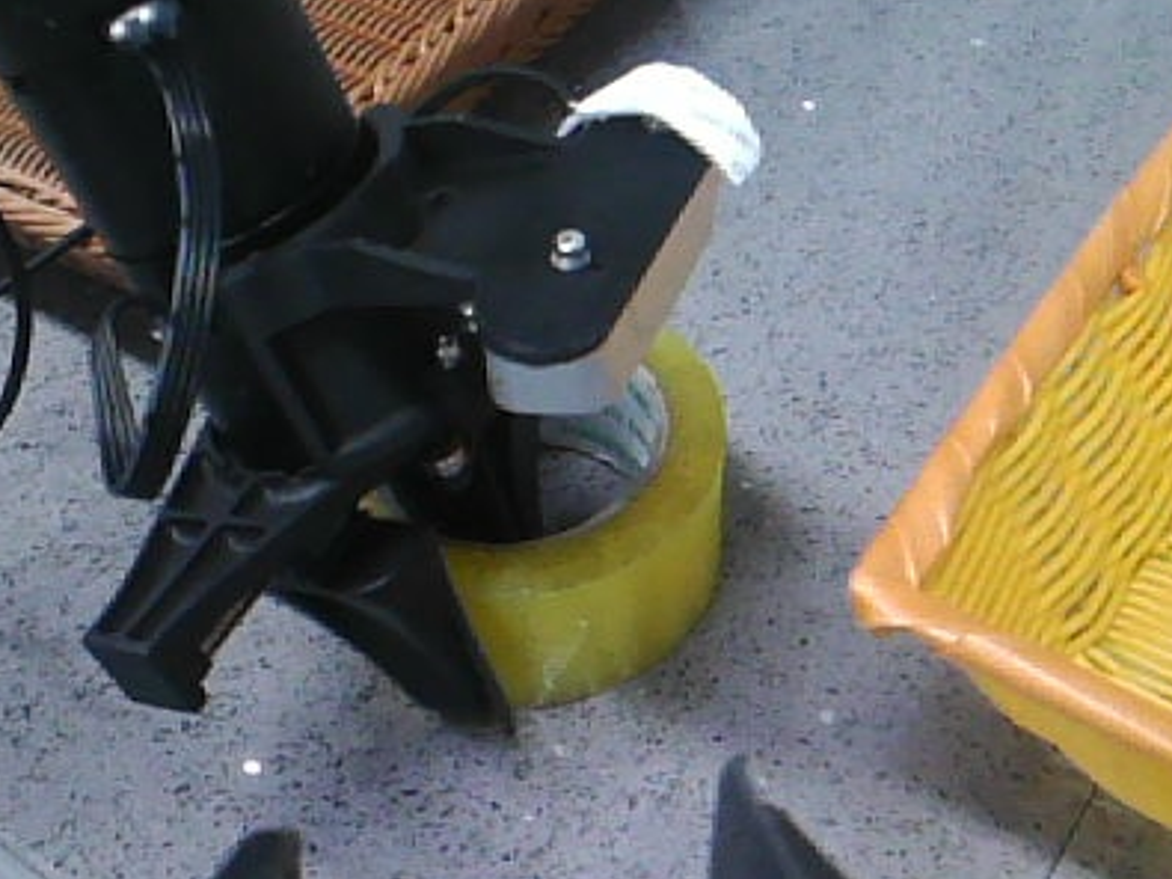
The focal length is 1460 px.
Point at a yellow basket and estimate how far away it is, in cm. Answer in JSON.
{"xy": [1170, 538], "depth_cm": 37.5}
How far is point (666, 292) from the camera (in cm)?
26.9
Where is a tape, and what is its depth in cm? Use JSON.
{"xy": [586, 607], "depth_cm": 35.0}
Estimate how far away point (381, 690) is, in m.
0.388
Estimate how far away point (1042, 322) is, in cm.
35.0
